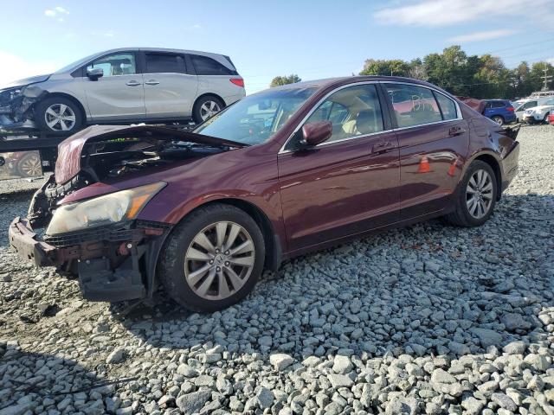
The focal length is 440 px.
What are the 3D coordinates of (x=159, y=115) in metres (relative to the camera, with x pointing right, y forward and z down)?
(-2.29, 8.54, -1.80)

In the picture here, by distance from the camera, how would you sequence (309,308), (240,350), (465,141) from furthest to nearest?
(465,141), (309,308), (240,350)

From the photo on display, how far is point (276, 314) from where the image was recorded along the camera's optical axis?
317cm

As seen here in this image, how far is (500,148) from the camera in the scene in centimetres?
506

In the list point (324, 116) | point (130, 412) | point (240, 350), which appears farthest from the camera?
point (324, 116)

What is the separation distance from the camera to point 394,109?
14.0 ft

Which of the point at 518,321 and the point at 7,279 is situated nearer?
the point at 518,321

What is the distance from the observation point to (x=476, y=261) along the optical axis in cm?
398

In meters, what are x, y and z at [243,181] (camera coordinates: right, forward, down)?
(-0.25, 3.27, -0.19)

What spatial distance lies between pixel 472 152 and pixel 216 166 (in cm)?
297

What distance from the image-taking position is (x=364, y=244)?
454cm

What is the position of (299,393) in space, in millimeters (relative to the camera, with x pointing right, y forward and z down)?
(121, 2301, 982)

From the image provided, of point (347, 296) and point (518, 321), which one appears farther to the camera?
point (347, 296)

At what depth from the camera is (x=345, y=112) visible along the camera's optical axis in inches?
157

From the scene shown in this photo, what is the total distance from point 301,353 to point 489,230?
314 cm

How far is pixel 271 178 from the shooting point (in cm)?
339

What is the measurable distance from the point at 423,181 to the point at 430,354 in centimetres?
215

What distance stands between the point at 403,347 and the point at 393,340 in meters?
0.11

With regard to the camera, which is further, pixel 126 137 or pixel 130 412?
pixel 126 137

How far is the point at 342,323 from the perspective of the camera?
299 cm

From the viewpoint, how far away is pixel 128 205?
2891 millimetres

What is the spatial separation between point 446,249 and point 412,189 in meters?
0.69

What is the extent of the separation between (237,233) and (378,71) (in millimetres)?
71627
